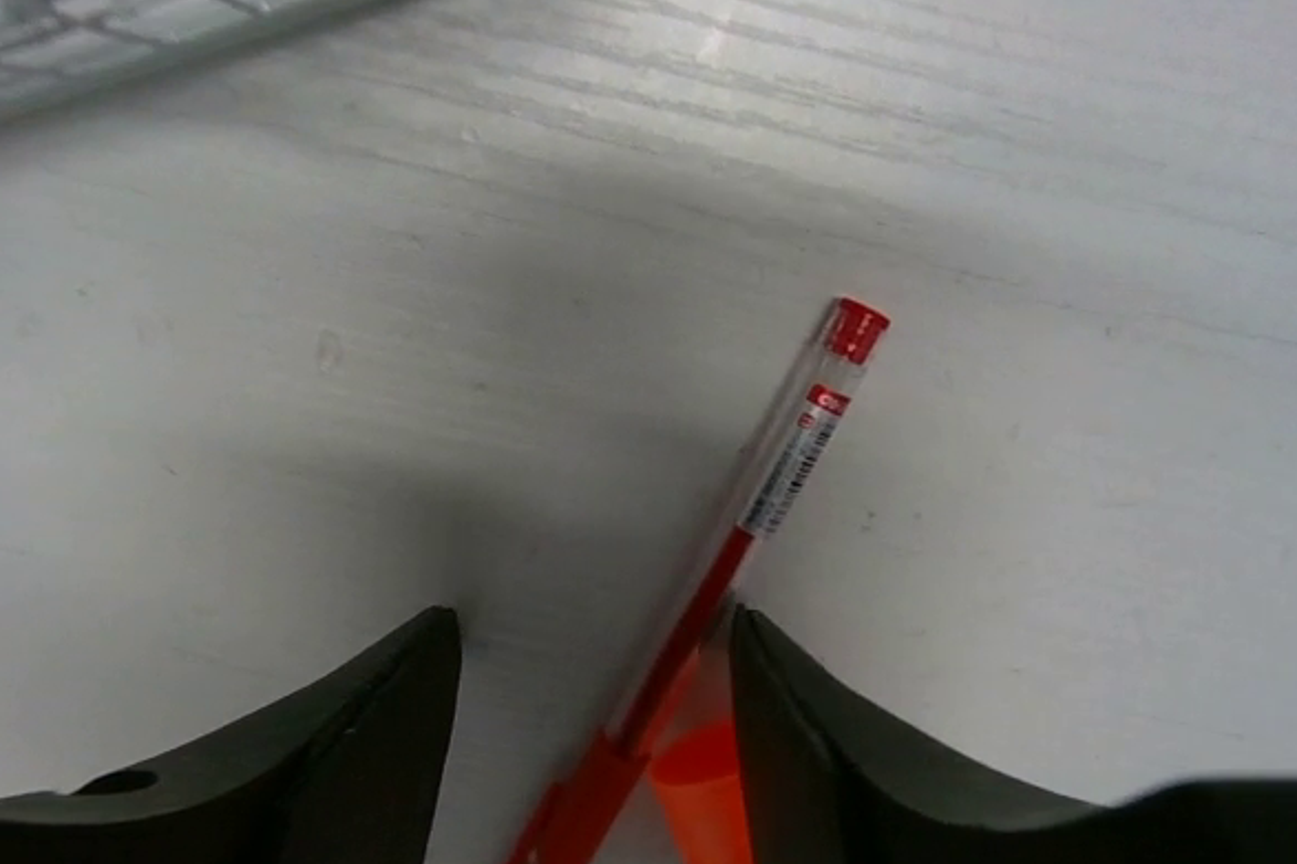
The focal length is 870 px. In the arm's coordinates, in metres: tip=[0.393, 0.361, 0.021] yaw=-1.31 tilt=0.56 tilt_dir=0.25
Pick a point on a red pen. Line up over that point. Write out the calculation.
Red pen: at (564, 836)
Where the gripper would land: (593, 630)
Gap right in the image: about -0.006 m
Gap up in the image: about -0.041 m
Image right, in the arm's axes = (cos(yaw), sin(yaw)) = (cos(-1.31), sin(-1.31)) = (0.258, -0.966)
Image up, in the arm's axes = (-sin(yaw), cos(yaw)) = (0.966, 0.258)
Move = gap right * image right + gap up * image up = -0.006 * (0.258, -0.966) + (-0.041) * (0.966, 0.258) = (-0.041, -0.005) m
New position = tip + move = (0.393, 0.361) + (-0.041, -0.005) = (0.352, 0.356) m
Distance to move = sqrt((-0.041)^2 + (-0.005)^2) = 0.041 m
Lined up before moving (within 0.02 m)? 0.041 >= 0.02, so no
